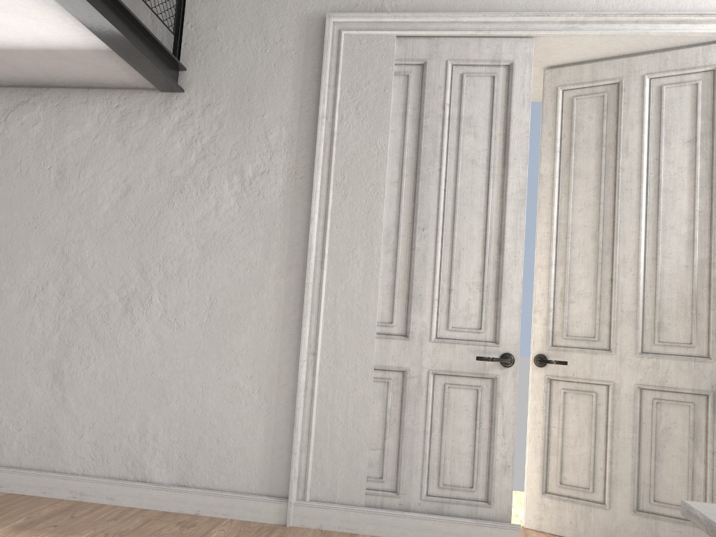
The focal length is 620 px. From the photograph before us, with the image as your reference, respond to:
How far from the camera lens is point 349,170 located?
3573 millimetres

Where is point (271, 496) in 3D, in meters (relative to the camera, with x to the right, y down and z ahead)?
(-0.48, 1.24, 3.45)

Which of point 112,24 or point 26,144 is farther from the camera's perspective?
point 26,144

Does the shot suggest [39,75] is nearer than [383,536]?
No

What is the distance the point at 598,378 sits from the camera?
353 centimetres

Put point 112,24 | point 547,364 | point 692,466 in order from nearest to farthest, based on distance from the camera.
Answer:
1. point 112,24
2. point 692,466
3. point 547,364

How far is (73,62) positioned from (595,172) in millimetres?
3064

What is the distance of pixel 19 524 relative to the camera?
313 centimetres

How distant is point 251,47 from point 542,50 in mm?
1741

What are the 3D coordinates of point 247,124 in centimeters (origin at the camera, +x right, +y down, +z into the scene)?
(-66, -89, 369)

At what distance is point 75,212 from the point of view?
3.78m

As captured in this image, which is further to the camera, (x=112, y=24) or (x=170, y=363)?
(x=170, y=363)

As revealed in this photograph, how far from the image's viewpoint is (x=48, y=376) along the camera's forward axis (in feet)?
12.1

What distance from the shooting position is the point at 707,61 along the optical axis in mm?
3426

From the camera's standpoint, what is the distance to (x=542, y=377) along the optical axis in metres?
3.69

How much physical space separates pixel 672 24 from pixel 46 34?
3311mm

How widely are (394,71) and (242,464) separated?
2.42 metres

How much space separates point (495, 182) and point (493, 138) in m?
0.25

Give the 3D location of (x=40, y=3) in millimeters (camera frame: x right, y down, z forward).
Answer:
(-1438, -1224, 2812)

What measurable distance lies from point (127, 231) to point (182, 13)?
1.35 m

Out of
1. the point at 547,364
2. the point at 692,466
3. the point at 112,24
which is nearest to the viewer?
the point at 112,24

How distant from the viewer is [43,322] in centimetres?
374

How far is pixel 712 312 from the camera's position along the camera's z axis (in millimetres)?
3284
